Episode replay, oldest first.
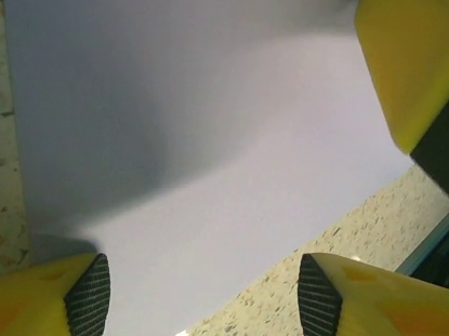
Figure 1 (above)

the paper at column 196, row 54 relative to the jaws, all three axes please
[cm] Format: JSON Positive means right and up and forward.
{"right_cm": 0, "up_cm": 4, "forward_cm": 2}

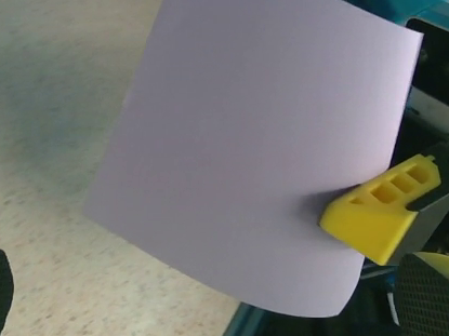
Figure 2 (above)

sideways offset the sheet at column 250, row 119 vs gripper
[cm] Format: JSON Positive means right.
{"right_cm": 2}

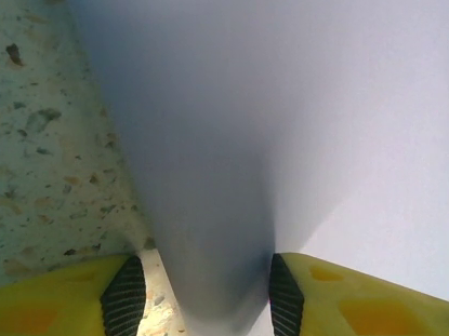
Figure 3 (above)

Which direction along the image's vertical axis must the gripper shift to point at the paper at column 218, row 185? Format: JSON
{"answer": "up"}

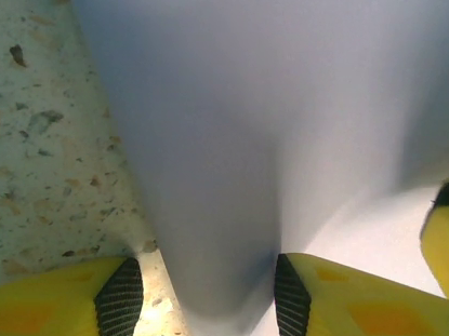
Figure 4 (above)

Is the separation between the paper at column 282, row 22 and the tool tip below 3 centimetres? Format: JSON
{"answer": false}

